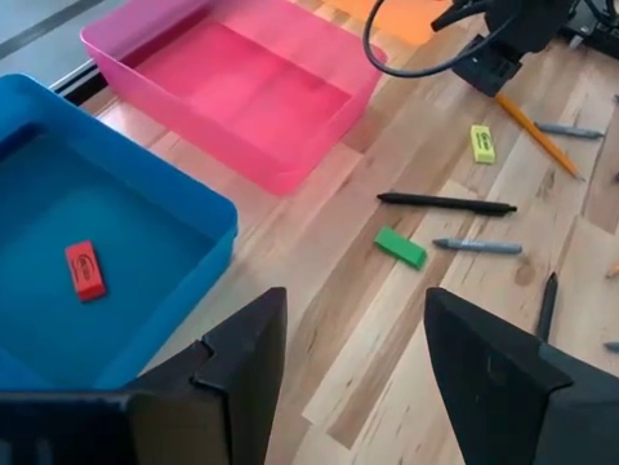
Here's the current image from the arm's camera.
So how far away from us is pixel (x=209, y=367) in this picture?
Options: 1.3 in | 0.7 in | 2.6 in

2.6 in

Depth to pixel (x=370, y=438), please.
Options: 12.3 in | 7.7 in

12.3 in

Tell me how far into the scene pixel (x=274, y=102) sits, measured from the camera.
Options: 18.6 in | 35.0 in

18.6 in

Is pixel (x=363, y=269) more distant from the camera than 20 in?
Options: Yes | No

No

